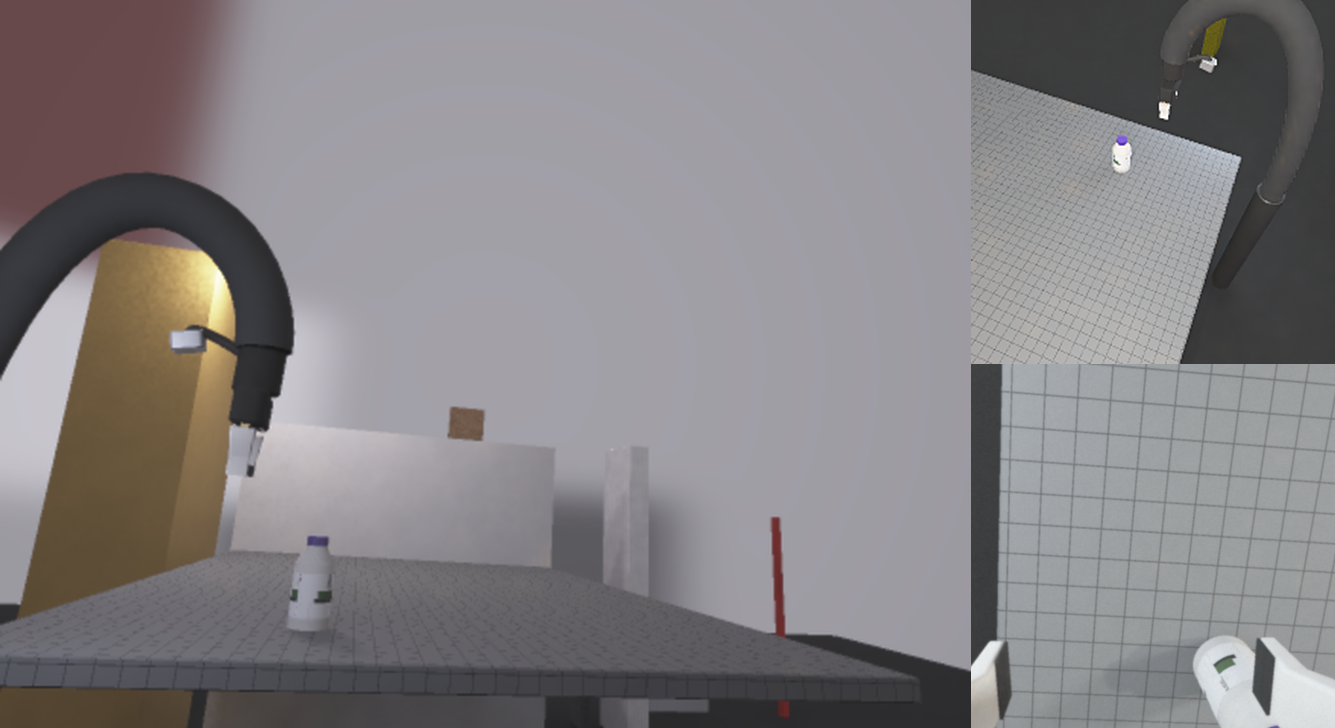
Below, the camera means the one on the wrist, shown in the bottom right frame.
How much should the hand move in the plane normal to the approach direction to point right at the bottle? Reply in plain English.
The in-plane displacement between the gripper axis and the bottle amounts to 0.083 metres to the right and 0.089 metres down.
The bottle: how far in front of the fingers, along the direction the hand points? Reply in plain English.
Along the tool axis, the bottle sits beyond the tool tip by 0.119 metres.
